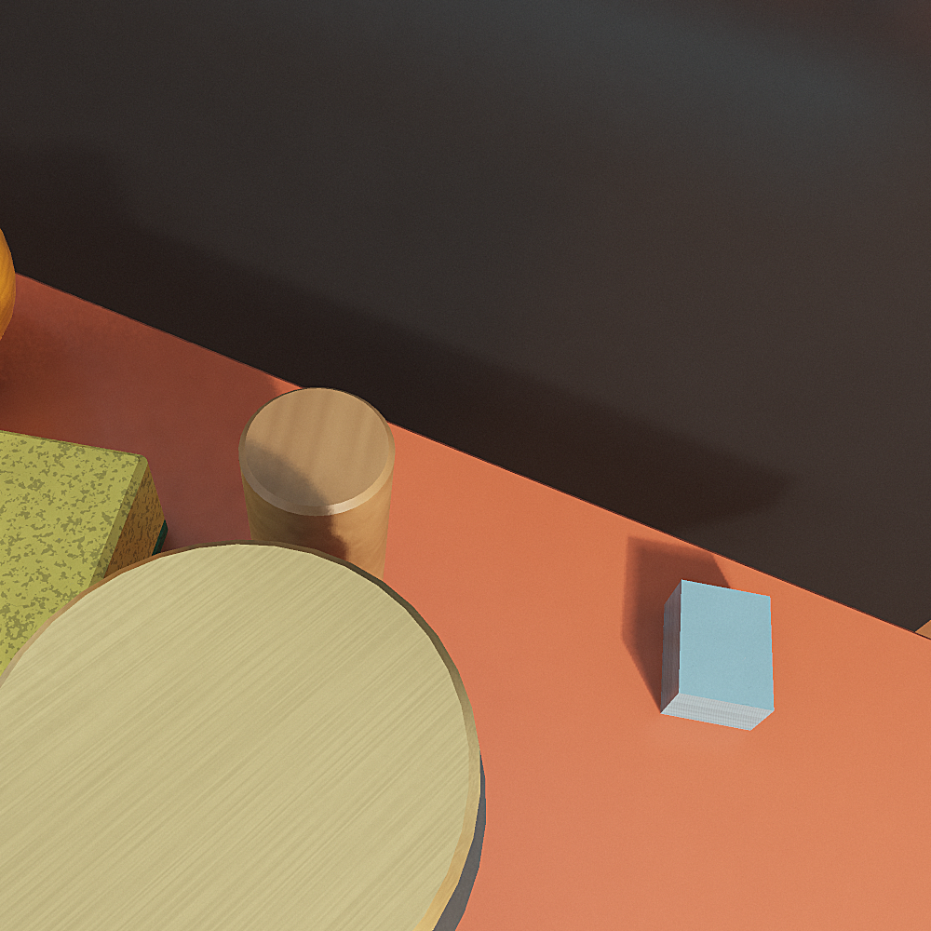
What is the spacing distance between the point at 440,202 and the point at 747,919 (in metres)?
0.352

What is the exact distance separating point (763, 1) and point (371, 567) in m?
0.260

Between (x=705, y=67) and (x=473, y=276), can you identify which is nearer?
(x=705, y=67)

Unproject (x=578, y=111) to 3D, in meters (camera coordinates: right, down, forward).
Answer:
(0.049, -0.153, 0.406)

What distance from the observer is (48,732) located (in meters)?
0.138

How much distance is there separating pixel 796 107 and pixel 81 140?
1.297 ft

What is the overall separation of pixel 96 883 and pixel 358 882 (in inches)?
1.40

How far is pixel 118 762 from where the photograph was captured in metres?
0.136

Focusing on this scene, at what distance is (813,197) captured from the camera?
396 mm

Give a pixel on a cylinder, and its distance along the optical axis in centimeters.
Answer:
[320, 475], 20.1 centimeters

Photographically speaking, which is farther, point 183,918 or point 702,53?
point 702,53

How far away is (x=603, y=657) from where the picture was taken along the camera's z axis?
0.921 ft

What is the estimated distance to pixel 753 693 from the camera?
26.1 cm

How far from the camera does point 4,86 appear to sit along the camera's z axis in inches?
20.96

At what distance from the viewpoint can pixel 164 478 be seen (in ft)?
0.973

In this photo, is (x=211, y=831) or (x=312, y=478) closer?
(x=211, y=831)

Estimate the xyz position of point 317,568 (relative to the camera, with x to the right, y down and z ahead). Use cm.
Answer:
(-2.5, 1.7, 15.7)

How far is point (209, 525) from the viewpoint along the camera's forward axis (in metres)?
0.289
